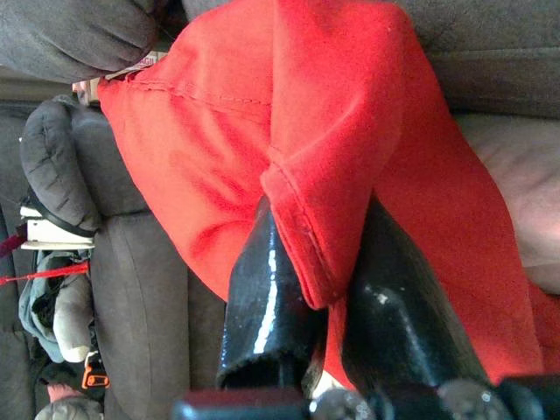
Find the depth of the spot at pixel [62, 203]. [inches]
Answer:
Roughly 30.9 in.
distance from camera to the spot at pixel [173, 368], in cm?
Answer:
About 100.3 cm.
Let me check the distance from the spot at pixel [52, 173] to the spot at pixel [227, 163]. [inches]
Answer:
roughly 32.5 in
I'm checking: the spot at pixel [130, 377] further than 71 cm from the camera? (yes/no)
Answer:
yes
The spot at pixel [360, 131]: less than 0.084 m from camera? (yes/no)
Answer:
yes
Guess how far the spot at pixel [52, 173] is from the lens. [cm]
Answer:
Roughly 78.4 cm from the viewpoint.
